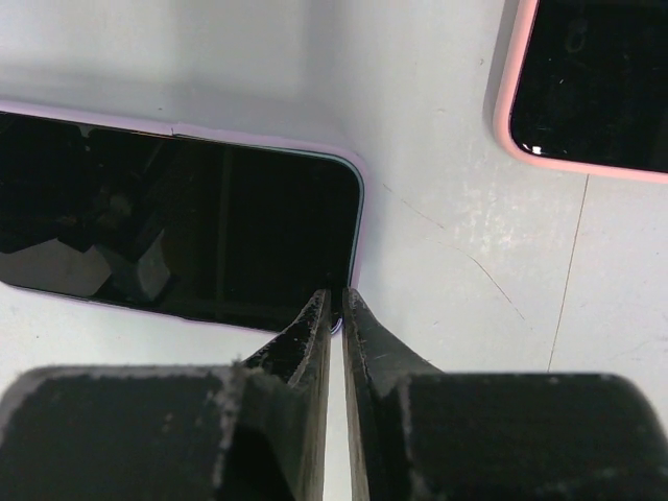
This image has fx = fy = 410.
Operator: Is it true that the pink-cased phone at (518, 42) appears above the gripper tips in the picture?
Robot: Yes
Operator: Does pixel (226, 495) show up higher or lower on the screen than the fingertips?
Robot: Lower
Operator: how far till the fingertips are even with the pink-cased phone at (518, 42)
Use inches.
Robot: Around 1.7 inches
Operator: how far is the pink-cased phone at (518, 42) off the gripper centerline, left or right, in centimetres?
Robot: Right by 5.5 centimetres
